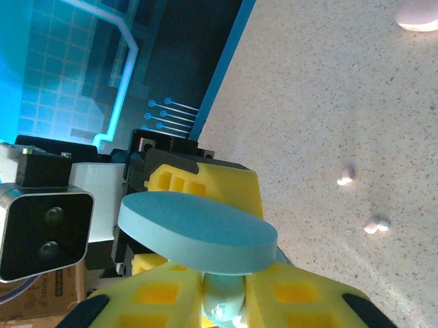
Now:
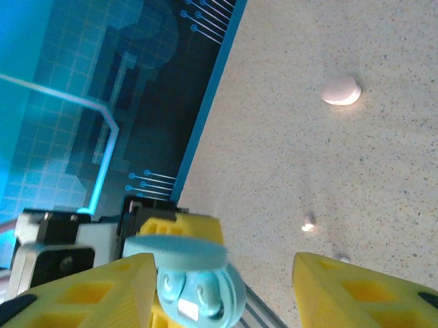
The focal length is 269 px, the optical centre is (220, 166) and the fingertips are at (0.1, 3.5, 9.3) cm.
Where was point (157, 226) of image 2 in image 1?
[172, 176]
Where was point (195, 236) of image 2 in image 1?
[224, 202]
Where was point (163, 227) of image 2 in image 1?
[180, 179]
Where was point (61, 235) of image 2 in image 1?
[47, 176]
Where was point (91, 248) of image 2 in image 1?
[88, 194]
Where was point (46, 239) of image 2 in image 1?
[27, 180]
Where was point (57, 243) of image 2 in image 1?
[41, 186]
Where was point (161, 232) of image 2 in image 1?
[176, 188]
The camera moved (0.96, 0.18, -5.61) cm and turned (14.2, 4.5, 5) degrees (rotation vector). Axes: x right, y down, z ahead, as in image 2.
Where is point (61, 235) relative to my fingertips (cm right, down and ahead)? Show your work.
In image 1: (47, 176)
Lens distortion: small
Without the rotation = (47, 176) rotated by (-14.2, -4.5, -5) degrees = (10, 266)
Shift in x = 10 - 61 = -51 px
Pixels from centre = 10 - 220 = -210 px
Depth = (focal length × move right - pixels from centre × move ahead) / shift = (269 × 0.96 - (-210) × (-5.61)) / (-51) = (258.24 - 1178.1) / (-51) = -919.86 / (-51) = 18.0 cm
Right of the camera = (x - centre x) × depth / focal length = (61 - 220) × 18.0 / 269 = -10.6 cm
Down from the camera = (y - centre y) × depth / focal length = (235 - 166) × 18.0 / 269 = 4.6 cm
Offset = (right, down, depth) - fingertips = (-10.6, 4.6, 18.0) - (0.1, 3.5, 9.3) = (-10.7, 1.1, 8.7) cm
Would closing now pinch that exact spot? no
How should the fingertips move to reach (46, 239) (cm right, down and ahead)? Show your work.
In image 1: (27, 180)
Lens distortion: small
Without the rotation = (27, 180) rotated by (-14.2, -4.5, -5) degrees = (-14, 273)
Shift in x = -14 - 46 = -60 px
Pixels from centre = -14 - 220 = -234 px
Depth = (focal length × move right - pixels from centre × move ahead) / shift = (269 × 0.96 - (-234) × (-5.61)) / (-60) = (258.24 - 1312.74) / (-60) = -1054.5 / (-60) = 17.6 cm
Right of the camera = (x - centre x) × depth / focal length = (46 - 220) × 17.6 / 269 = -11.4 cm
Down from the camera = (y - centre y) × depth / focal length = (239 - 166) × 17.6 / 269 = 4.8 cm
Offset = (right, down, depth) - fingertips = (-11.4, 4.8, 17.6) - (0.1, 3.5, 9.3) = (-11.5, 1.3, 8.3) cm
Would closing now pinch that exact spot? no
